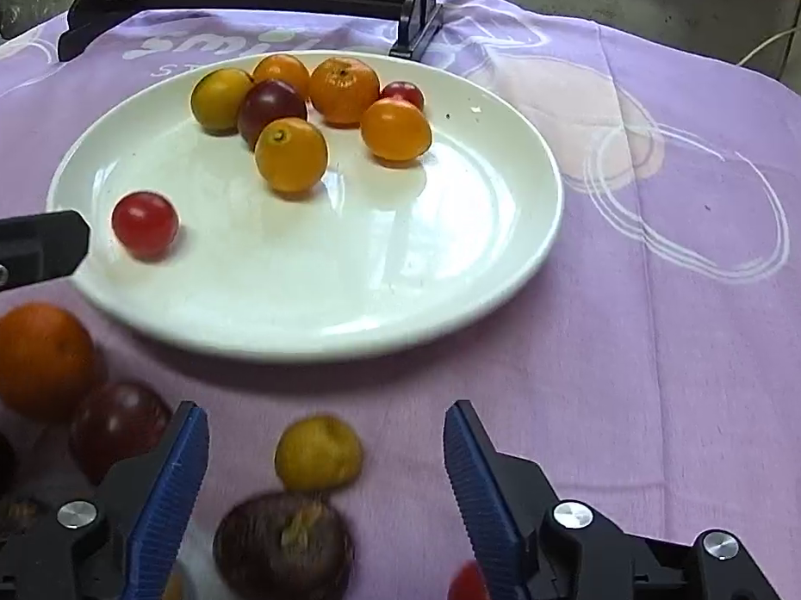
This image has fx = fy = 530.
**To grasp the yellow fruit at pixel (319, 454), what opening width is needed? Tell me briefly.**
Close to 0.029 meters.

